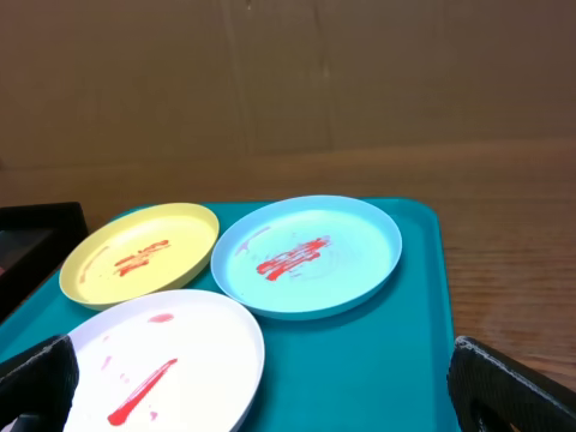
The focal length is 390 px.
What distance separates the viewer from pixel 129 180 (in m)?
0.68

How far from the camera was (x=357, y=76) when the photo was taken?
1.834ft

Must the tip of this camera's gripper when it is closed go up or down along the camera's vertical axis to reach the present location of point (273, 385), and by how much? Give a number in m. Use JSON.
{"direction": "down", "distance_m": 0.089}

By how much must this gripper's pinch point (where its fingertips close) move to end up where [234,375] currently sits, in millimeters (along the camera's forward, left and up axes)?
(193, 33, -84)

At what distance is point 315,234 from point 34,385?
364 millimetres

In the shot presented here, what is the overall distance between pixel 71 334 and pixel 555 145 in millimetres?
593

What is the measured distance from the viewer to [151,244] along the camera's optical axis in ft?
1.55

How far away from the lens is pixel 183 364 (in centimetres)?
30.3

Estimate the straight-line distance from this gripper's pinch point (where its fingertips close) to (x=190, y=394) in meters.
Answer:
0.22

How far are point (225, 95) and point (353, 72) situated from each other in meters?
0.21

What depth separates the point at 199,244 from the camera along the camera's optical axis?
45.3 cm

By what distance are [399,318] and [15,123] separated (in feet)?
3.01

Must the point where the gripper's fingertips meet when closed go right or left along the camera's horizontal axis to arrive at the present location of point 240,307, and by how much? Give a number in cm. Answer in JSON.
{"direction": "left", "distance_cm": 3.3}

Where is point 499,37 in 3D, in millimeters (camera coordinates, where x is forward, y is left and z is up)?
(484, -255, 215)

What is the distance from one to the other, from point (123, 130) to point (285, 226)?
1.540 ft

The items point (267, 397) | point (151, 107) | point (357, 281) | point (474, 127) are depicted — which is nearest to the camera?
point (267, 397)

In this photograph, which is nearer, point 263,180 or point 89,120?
point 263,180

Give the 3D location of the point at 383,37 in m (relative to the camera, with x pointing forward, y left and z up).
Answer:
(0.522, -0.126, 0.236)

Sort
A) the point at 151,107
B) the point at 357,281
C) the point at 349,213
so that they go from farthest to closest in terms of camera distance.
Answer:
1. the point at 151,107
2. the point at 349,213
3. the point at 357,281

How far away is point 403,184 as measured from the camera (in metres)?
0.50

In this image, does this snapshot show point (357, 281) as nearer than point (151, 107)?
Yes

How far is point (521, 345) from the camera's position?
282 mm

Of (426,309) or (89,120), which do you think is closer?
(426,309)

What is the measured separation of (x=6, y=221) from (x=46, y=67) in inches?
13.13

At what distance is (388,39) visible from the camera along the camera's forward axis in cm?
52.1

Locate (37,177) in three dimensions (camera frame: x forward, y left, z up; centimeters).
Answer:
(79.7, 53.9, 8.4)

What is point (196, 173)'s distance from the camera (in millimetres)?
653
